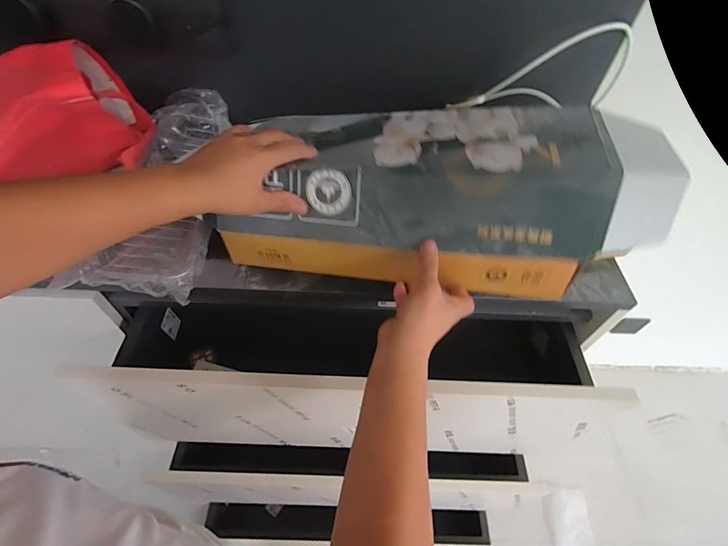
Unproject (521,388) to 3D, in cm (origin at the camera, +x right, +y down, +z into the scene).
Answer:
(19.9, 14.6, 47.5)

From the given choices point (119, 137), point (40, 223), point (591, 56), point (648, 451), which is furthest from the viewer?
point (648, 451)

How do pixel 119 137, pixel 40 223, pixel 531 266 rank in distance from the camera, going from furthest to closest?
pixel 119 137
pixel 531 266
pixel 40 223

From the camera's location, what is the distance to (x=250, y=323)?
2.451 feet

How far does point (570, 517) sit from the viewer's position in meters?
1.171

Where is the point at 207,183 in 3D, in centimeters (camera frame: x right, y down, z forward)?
(-15.5, -8.9, 37.3)

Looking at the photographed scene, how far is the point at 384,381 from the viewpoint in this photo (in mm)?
356

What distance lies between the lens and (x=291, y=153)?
0.409 m

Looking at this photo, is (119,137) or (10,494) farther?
(119,137)

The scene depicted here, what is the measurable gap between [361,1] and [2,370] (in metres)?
0.813

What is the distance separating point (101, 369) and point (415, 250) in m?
0.417

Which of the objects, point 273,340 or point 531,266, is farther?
point 273,340

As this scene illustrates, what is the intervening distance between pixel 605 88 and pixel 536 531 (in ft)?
4.085

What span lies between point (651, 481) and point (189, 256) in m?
1.624

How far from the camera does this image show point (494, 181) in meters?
0.384

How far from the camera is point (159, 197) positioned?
1.141 feet

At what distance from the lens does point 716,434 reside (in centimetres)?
140.6

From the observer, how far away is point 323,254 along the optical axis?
462 mm

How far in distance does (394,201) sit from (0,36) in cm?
67.5

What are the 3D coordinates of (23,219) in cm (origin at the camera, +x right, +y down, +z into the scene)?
(-26.0, -4.1, 28.7)

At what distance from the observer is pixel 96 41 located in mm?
569

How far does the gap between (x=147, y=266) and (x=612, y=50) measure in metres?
0.717
